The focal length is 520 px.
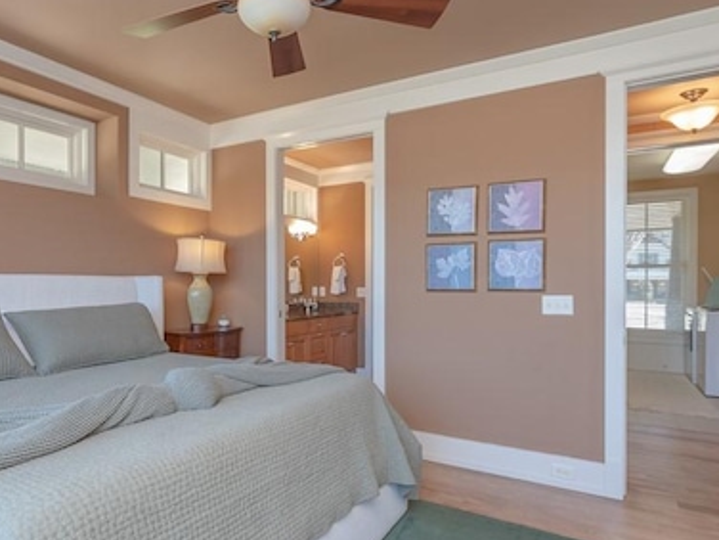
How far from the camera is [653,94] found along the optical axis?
13.0 ft

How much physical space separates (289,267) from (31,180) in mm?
3474

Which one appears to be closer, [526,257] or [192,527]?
[192,527]

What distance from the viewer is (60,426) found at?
4.34 feet

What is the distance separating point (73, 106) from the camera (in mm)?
3303

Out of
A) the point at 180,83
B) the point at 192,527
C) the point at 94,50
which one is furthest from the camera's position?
the point at 180,83

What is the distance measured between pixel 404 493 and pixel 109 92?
10.6ft

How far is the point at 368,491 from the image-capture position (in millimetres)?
2181

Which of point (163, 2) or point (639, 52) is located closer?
point (163, 2)

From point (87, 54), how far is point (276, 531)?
2.95 m

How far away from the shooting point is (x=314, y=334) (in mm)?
5131

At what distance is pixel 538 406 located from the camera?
11.2 feet

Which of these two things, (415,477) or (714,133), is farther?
(714,133)

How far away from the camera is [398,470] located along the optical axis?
98.0 inches

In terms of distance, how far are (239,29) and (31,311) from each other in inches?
77.8

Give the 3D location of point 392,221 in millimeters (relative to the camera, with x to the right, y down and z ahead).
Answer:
(207, -347, 3838)

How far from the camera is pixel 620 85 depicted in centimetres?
328

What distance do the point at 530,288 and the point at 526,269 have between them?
4.8 inches

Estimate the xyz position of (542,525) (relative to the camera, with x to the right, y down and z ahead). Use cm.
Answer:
(89, 129, 275)

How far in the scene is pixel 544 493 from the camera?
126 inches

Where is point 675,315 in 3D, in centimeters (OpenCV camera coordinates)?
(385, 58, 721)

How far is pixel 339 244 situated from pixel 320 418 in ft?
14.9

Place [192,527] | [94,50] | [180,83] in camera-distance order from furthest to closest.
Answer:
1. [180,83]
2. [94,50]
3. [192,527]
